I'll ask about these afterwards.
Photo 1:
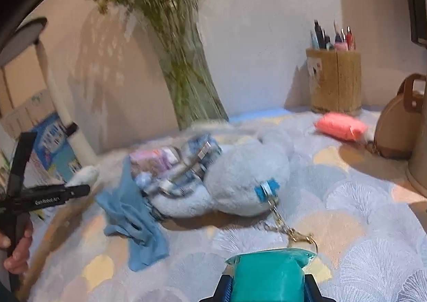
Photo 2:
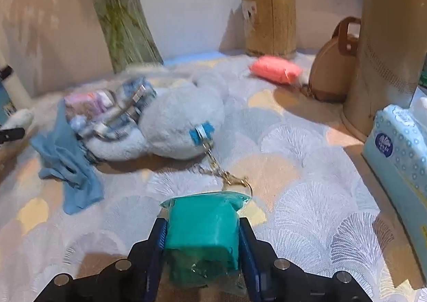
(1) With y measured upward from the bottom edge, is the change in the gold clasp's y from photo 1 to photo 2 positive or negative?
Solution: Positive
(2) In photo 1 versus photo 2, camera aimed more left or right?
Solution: Left
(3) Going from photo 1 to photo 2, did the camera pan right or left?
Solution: Right
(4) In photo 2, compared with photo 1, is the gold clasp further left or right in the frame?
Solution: Left
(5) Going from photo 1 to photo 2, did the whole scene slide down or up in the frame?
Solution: Up
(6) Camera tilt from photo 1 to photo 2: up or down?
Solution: Down
